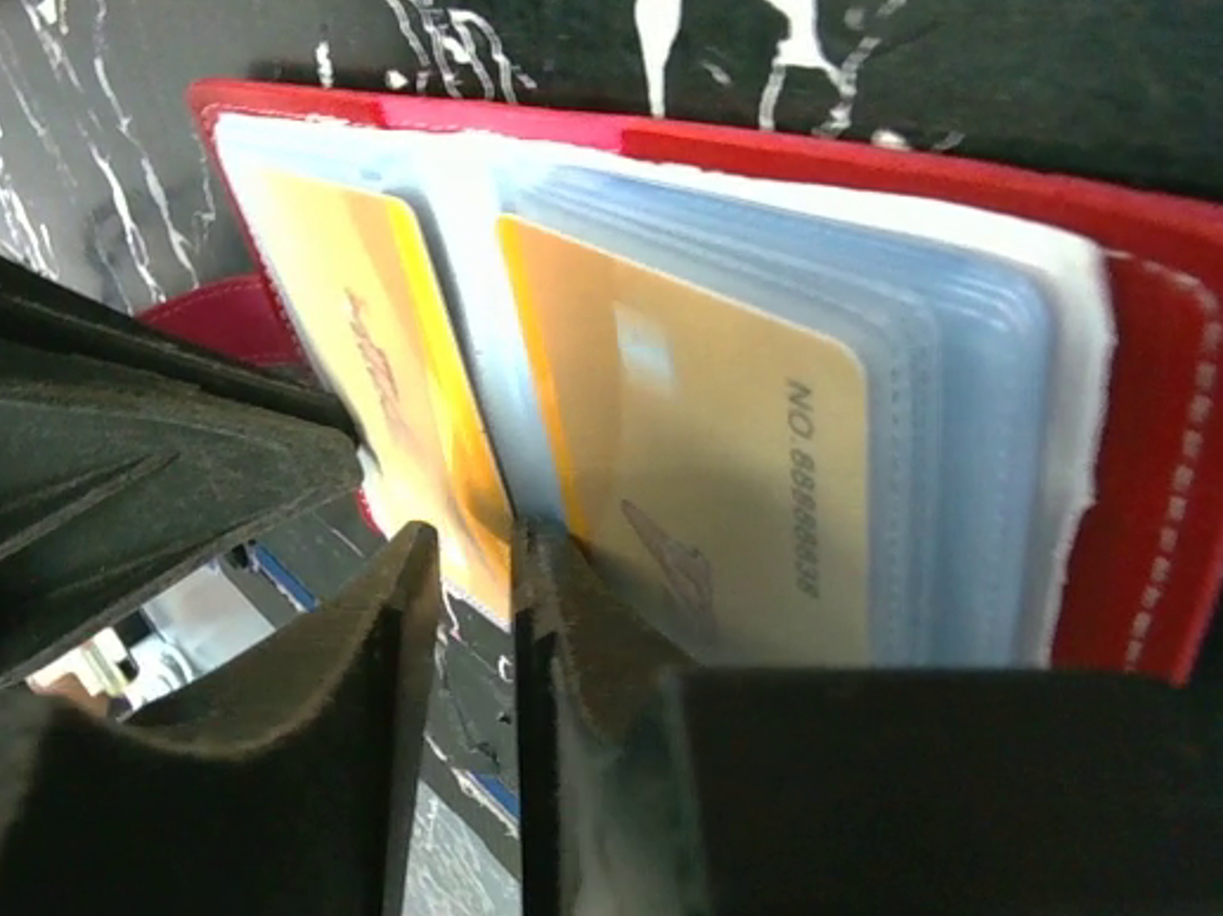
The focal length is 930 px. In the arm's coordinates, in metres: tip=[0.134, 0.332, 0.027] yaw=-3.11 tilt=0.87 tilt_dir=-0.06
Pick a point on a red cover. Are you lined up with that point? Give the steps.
Red cover: at (1193, 268)
Going straight down, the gripper lands at: (492, 524)
Error right in the image ~ 0.065 m
Error up in the image ~ 0.086 m
Image right, in the arm's axes = (cos(yaw), sin(yaw)) = (cos(-3.11), sin(-3.11)) = (-1.000, -0.032)
Image up, in the arm's axes = (-sin(yaw), cos(yaw)) = (0.032, -1.000)
Move = error right * image right + error up * image up = 0.065 * (-1.000, -0.032) + 0.086 * (0.032, -1.000) = (-0.062, -0.088) m
Goal = tip + move = (0.134, 0.332) + (-0.062, -0.088) = (0.072, 0.244) m
Distance to move = sqrt((-0.062)**2 + (-0.088)**2) = 0.108 m
Lined up (within 0.02 m)? 0.108 >= 0.02, so no
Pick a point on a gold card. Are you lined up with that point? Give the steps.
Gold card: at (703, 417)
Going straight down, the gripper lands at: (492, 524)
Error right in the image ~ 0.036 m
Error up in the image ~ 0.054 m
Image right, in the arm's axes = (cos(yaw), sin(yaw)) = (cos(-3.11), sin(-3.11)) = (-1.000, -0.032)
Image up, in the arm's axes = (-sin(yaw), cos(yaw)) = (0.032, -1.000)
Move = error right * image right + error up * image up = 0.036 * (-1.000, -0.032) + 0.054 * (0.032, -1.000) = (-0.034, -0.055) m
Goal = tip + move = (0.134, 0.332) + (-0.034, -0.055) = (0.100, 0.277) m
Distance to move = sqrt((-0.034)**2 + (-0.055)**2) = 0.065 m
Lined up (within 0.02 m)? 0.065 >= 0.02, so no
